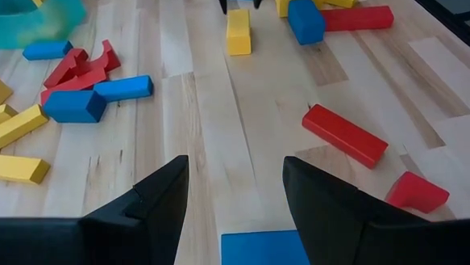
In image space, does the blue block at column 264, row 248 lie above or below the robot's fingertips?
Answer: below
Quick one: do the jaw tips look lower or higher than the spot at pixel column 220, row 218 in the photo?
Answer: higher
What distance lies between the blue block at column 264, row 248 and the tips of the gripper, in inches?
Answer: 5
